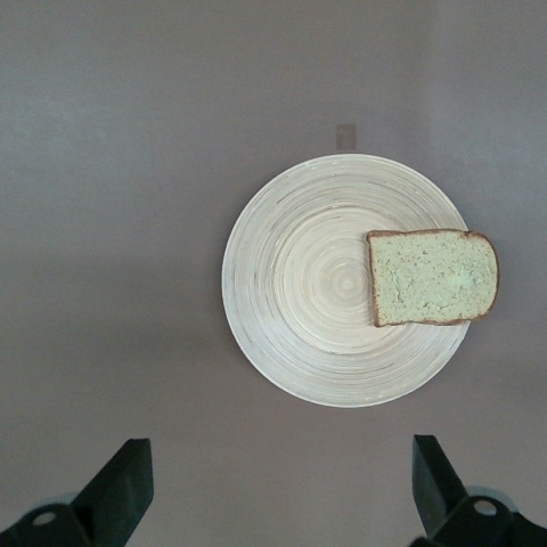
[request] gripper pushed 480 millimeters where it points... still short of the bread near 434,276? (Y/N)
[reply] N
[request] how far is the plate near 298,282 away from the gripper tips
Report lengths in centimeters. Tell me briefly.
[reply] Distance from the claw tips to the plate near 298,282 is estimated at 38.7 centimeters.
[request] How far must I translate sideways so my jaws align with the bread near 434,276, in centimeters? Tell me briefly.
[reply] The left/right gap between the gripper fingers and the bread near 434,276 measures 14.9 centimeters right.
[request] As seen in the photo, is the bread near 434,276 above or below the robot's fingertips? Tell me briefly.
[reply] The bread near 434,276 appears above the robot's fingertips in the photo.
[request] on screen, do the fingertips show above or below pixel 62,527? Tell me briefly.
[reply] The fingertips appear above pixel 62,527 in the picture.
